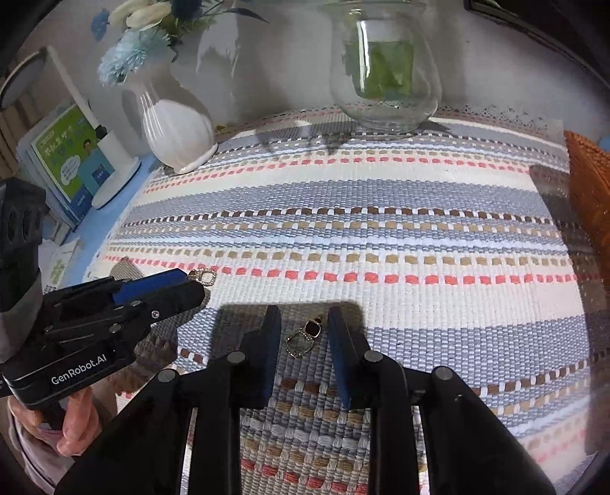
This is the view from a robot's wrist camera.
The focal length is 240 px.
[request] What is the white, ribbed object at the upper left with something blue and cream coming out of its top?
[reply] It is a white vase holding flowers.
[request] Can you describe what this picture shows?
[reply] Black gripper jaws are positioned around a small piece of jewellery with a dark square stone on a striped woven cloth, with another gripper held by a hand at the left and a vase of flowers, a glass vessel, a white lamp and some books behind.
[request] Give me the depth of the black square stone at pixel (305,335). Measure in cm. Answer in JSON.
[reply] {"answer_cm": 12.7}
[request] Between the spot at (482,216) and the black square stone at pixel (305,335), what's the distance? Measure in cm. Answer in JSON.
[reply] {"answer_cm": 15.4}
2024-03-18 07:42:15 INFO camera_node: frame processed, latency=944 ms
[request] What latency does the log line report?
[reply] The log line reports a latency of 944 ms.
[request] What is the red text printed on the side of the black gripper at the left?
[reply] The text on the gripper is white, not red, and it reads GenRobot.AI.
